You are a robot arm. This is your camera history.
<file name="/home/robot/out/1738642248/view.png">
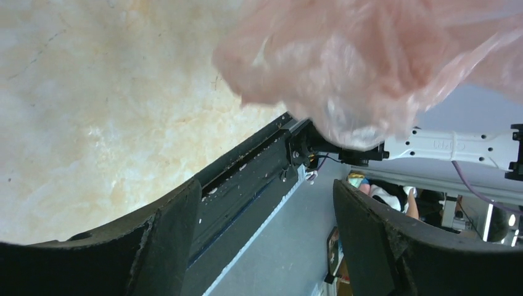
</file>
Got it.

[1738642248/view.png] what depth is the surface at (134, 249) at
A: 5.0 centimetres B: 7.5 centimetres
B

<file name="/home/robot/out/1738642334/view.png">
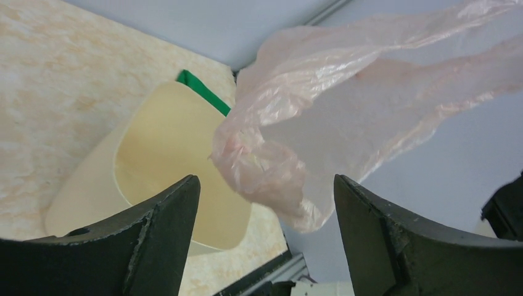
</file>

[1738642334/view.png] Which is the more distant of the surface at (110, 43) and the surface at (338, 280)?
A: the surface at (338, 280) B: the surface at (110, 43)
A

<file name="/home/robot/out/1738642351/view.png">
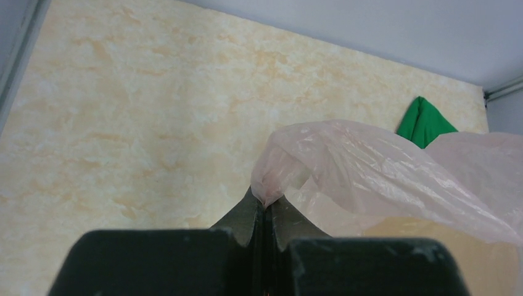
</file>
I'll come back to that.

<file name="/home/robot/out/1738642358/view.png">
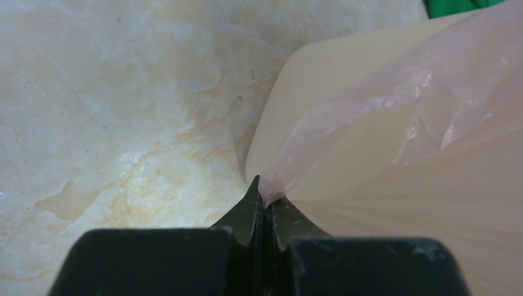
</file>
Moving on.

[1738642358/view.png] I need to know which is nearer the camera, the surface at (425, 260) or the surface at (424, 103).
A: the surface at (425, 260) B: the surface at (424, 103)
A

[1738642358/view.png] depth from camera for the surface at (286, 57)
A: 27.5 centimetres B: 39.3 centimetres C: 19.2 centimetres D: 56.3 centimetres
A

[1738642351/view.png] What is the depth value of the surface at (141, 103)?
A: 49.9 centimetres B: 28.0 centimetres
A

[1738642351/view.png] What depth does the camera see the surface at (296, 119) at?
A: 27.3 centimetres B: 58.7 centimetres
B

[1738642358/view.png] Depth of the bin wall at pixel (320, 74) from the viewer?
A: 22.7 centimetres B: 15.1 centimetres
A

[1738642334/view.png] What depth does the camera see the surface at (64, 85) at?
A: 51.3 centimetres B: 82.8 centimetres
A

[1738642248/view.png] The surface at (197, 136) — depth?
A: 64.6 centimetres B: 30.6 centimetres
B

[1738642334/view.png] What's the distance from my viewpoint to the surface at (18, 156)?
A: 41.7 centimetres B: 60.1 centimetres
A

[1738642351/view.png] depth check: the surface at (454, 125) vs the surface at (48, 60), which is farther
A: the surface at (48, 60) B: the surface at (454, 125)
B

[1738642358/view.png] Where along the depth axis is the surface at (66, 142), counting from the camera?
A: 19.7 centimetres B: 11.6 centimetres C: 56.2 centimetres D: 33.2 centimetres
A

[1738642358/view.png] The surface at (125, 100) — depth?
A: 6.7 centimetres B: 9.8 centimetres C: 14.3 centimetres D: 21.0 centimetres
D

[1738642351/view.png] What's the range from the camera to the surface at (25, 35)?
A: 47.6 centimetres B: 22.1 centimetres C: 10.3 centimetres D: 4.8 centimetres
A

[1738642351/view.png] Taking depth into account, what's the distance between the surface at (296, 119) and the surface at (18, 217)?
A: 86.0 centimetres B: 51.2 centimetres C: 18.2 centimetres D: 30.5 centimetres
B

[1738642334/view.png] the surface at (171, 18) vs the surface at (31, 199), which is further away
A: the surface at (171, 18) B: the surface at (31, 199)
A

